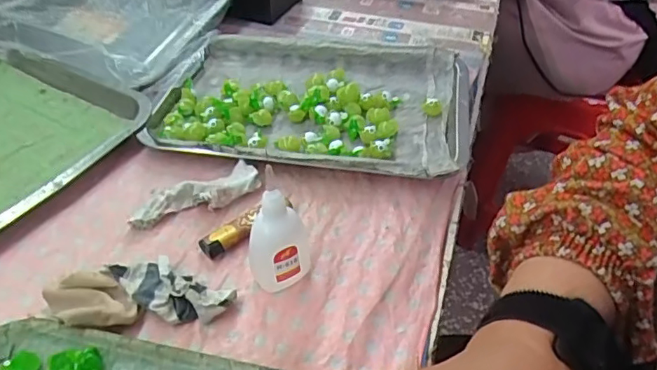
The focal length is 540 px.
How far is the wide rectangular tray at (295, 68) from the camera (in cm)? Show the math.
Opposite edges: (159, 99), (470, 122)
True size ≈ 31.6 cm
Size in the image = √((470 - 159)² + (122 - 99)²) = 312 px
Depth = focal length · true size / size in the image = 540 · 31.6 / 312 = 54.7 cm
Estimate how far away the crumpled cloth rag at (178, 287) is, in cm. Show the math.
Opposite edges: (108, 264), (216, 316)
True size ≈ 8.5 cm
Size in the image = √((216 - 108)² + (316 - 264)²) = 120 px
Depth = focal length · true size / size in the image = 540 · 8.5 / 120 = 38.2 cm
